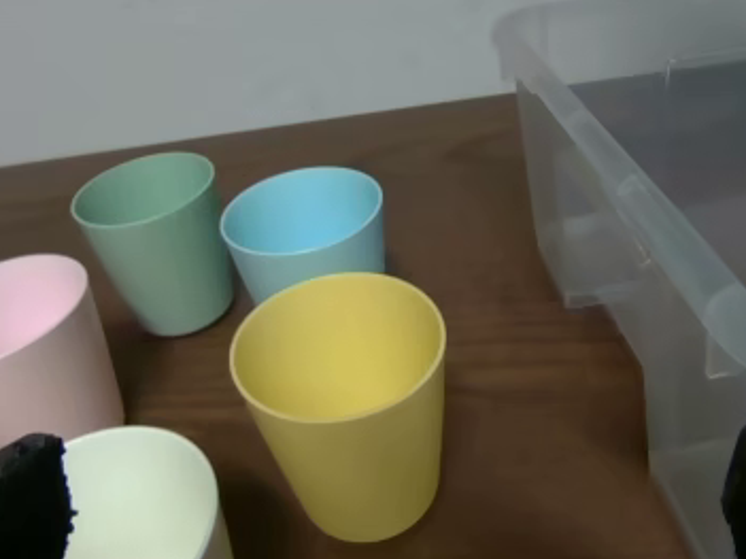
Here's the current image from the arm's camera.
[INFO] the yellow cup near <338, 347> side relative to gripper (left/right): Left.
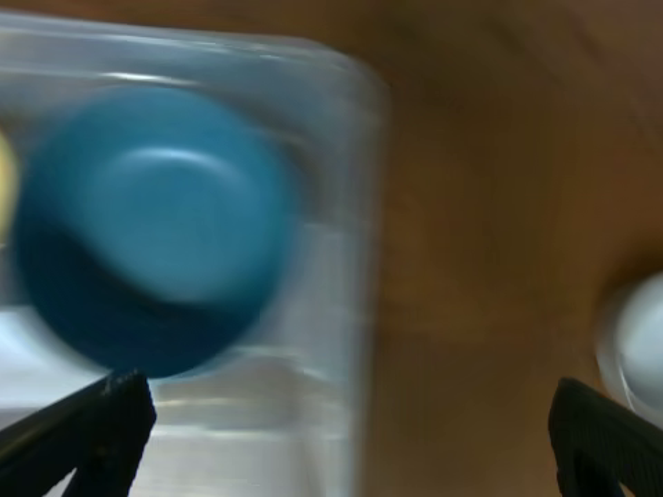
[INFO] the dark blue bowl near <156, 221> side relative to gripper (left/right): Left.
